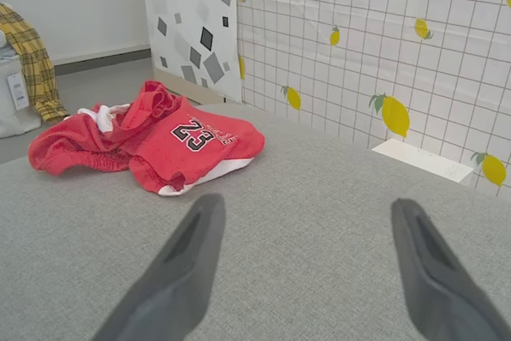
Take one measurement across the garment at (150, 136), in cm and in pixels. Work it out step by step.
Physical span ≈ 19.9 cm
Endpoints: (64, 120), (255, 156)
Span in the image = √((255 − 64)² + (156 − 120)²) = 194 px
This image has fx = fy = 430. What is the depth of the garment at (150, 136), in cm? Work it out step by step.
Depth = focal length × physical span / span in the image = 430 × 19.9 / 194 = 44.1 cm
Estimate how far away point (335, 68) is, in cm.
109.7
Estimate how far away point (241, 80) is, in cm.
136.2
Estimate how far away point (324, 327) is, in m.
0.274
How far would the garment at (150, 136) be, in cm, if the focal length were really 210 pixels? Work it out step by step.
Depth = focal length × physical span / span in the image = 210 × 19.9 / 194 = 21.5 cm
